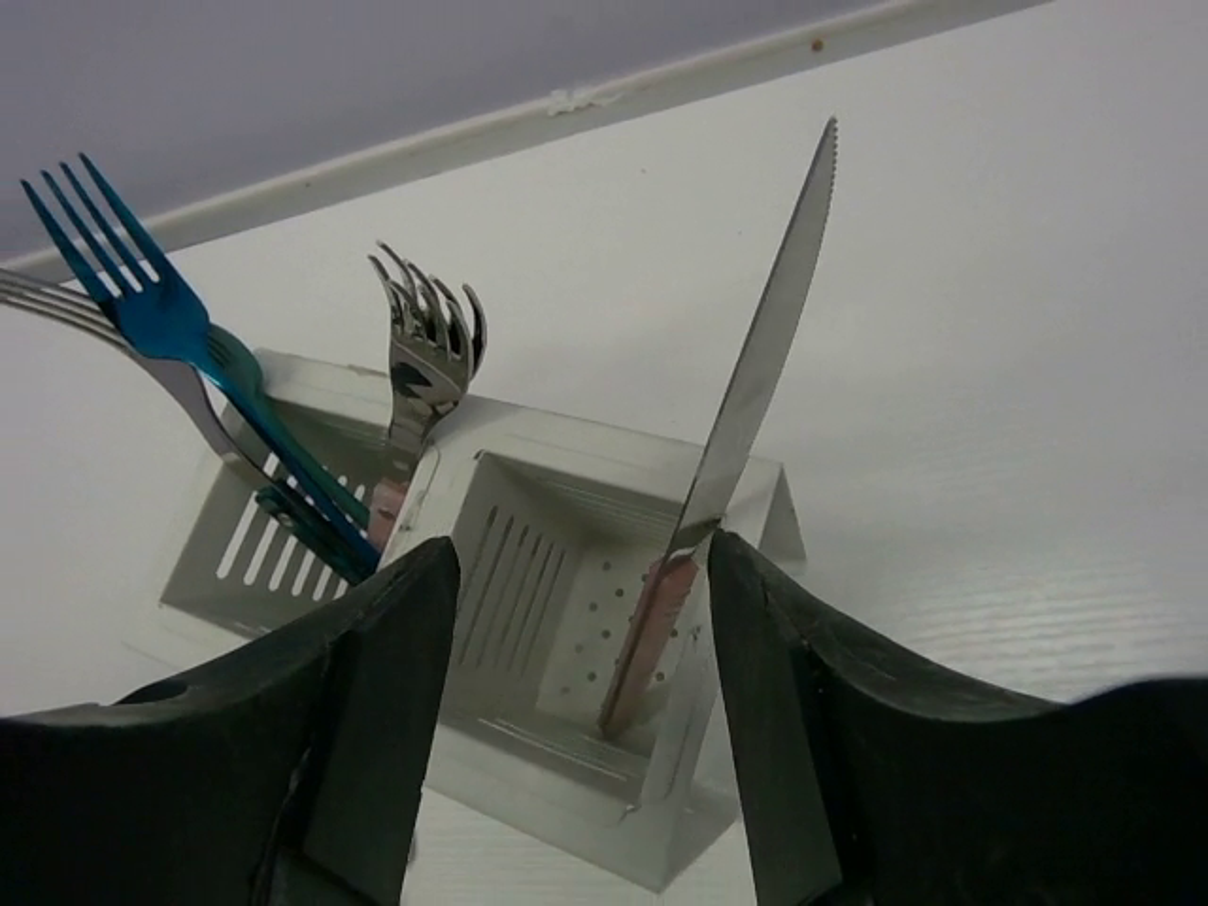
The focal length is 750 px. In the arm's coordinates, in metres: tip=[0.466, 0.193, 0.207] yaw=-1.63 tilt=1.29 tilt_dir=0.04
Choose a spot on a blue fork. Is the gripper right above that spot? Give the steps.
Blue fork: pixel (161, 312)
Spot straight below the gripper: (653, 608)
Gap right in the image ≈ -0.132 m
Gap up in the image ≈ 0.085 m
Image right, in the arm's axes = (cos(yaw), sin(yaw)) = (cos(-1.63), sin(-1.63)) = (-0.059, -0.998)
Image up, in the arm's axes = (-sin(yaw), cos(yaw)) = (0.998, -0.059)
Move = gap right * image right + gap up * image up = -0.132 * (-0.059, -0.998) + 0.085 * (0.998, -0.059) = (0.093, 0.127) m
Goal = tip + move = (0.466, 0.193) + (0.093, 0.127) = (0.559, 0.320) m
Length of the move = sqrt(0.093^2 + 0.127^2) = 0.157 m
Lined up (within 0.02 m)? 0.157 >= 0.02, so no
